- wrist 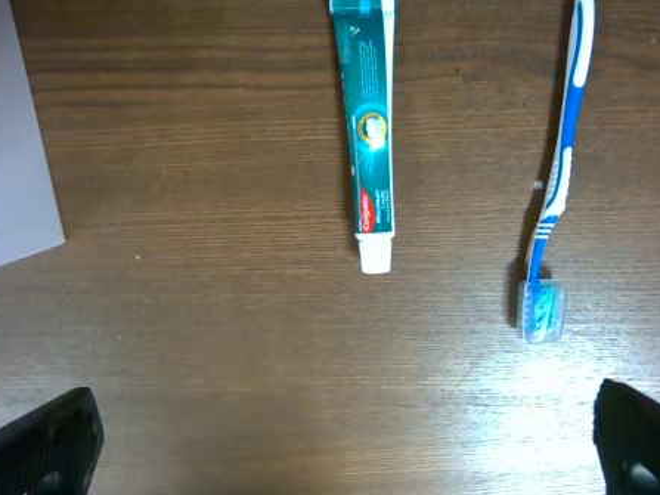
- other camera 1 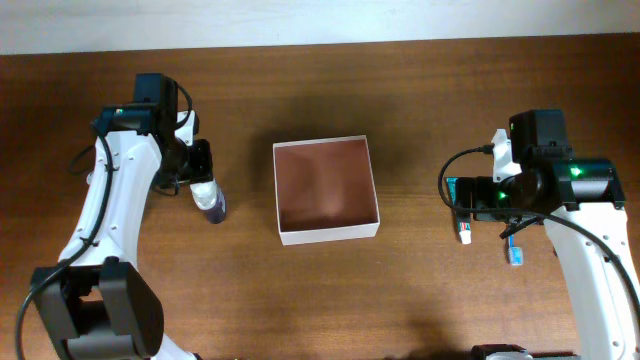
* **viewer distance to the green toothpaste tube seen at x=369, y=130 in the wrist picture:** 248 millimeters
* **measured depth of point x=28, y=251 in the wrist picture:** 252 millimeters
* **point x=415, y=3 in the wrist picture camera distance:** 252 millimeters
